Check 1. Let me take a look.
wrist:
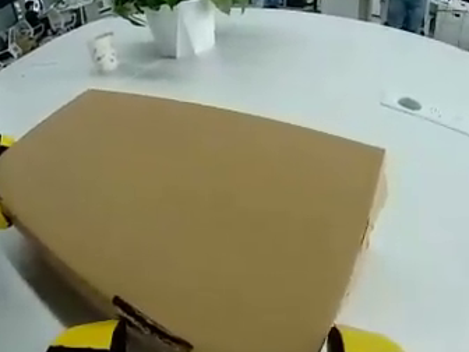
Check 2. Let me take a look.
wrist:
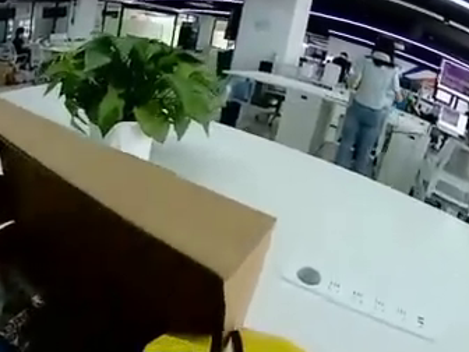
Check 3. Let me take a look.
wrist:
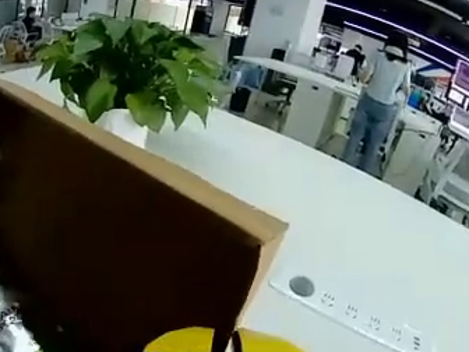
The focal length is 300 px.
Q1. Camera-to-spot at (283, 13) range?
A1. The camera is 4.599 meters from the spot at (283, 13).

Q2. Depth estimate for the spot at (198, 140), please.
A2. 0.785 meters, roughly.

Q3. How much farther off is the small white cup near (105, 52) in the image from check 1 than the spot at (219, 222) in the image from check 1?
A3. I'd say 0.451 meters.

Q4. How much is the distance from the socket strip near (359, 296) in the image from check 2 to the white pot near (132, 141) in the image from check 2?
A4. It's about 0.524 meters.

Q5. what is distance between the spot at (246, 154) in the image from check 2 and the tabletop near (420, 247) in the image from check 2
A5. Estimated: 0.546 meters.

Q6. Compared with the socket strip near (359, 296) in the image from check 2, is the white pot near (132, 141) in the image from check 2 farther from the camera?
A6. yep

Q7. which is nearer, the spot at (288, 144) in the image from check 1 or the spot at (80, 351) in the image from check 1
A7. The spot at (80, 351) in the image from check 1, by the look of it.

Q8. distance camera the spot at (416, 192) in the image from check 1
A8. Close to 0.258 meters.

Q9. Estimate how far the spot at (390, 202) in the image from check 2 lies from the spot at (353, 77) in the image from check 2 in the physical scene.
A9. Around 2.021 meters.

